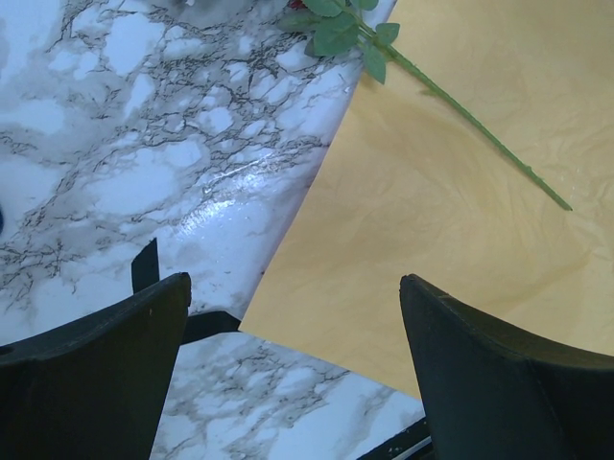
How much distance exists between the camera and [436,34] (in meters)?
0.329

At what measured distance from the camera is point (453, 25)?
12.96 inches

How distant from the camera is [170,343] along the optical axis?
12.9 centimetres

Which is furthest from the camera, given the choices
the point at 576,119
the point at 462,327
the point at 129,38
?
the point at 576,119

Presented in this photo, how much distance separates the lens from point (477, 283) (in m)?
0.364

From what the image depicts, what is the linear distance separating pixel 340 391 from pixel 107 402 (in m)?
0.321

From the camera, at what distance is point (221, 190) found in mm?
344

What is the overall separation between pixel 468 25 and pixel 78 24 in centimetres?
34.0

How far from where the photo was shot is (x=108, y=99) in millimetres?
328

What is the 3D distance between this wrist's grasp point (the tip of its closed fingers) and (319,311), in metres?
0.209

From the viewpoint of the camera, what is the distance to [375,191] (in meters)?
0.333

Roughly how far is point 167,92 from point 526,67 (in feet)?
1.067

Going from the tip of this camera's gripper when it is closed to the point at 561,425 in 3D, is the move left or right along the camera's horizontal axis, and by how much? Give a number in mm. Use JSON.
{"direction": "right", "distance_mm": 46}

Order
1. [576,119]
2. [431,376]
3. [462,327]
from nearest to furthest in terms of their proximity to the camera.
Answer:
1. [462,327]
2. [431,376]
3. [576,119]

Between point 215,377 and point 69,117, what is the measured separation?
0.900ft

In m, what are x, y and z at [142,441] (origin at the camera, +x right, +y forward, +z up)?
(-0.049, 0.108, -0.060)

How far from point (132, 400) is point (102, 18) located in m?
0.342

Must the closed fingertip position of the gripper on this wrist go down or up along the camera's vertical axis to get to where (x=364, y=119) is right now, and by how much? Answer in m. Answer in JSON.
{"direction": "up", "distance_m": 0.119}

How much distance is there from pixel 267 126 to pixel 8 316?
30.0 centimetres

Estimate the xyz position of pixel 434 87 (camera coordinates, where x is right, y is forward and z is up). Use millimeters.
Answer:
(111, 332, 131)

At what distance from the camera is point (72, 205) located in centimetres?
33.8

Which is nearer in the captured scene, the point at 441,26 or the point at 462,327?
the point at 462,327

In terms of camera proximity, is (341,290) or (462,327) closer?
(462,327)

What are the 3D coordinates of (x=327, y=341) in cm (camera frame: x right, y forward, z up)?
(1.7, 35.8, -10.2)

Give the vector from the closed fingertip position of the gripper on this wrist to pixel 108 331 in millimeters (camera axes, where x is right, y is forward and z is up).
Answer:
(-42, -59, -4)

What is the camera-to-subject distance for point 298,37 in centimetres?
33.0
